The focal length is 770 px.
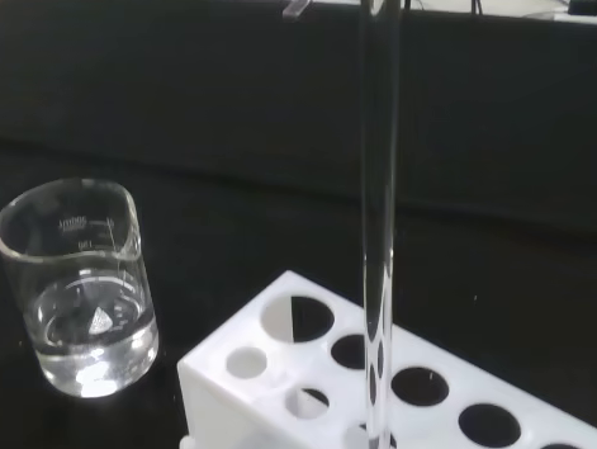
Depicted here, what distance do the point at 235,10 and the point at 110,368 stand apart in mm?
512

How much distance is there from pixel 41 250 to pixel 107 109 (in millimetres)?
276

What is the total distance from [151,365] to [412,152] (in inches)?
10.51

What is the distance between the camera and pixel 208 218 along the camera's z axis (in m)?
0.530

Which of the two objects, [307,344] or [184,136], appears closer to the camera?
[307,344]

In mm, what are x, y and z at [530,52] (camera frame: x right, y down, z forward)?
(210, -156, 710)

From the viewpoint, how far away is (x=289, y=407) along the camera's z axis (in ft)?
0.962

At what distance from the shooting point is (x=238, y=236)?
0.514m

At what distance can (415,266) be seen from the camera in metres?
0.485

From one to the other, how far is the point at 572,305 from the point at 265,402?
0.773 feet

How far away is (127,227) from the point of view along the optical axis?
39.1cm

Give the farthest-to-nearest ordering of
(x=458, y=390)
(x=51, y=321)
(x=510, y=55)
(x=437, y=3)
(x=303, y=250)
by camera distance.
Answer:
(x=437, y=3) > (x=510, y=55) > (x=303, y=250) > (x=51, y=321) > (x=458, y=390)

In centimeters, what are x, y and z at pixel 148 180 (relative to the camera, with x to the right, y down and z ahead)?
(-11.1, -3.3, 57.0)

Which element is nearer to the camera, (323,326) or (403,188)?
(323,326)

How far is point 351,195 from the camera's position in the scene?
54.6 centimetres

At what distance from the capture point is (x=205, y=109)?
0.651 meters

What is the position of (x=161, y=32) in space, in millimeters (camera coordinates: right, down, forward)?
(-139, -196, 779)

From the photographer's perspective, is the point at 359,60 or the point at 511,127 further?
the point at 359,60

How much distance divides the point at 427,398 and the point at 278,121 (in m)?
0.362

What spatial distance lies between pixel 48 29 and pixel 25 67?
8.9 centimetres

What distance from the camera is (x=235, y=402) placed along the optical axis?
29.5 cm

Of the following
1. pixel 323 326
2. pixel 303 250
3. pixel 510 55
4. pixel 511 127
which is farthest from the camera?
pixel 510 55

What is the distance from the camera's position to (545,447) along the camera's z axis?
276 mm
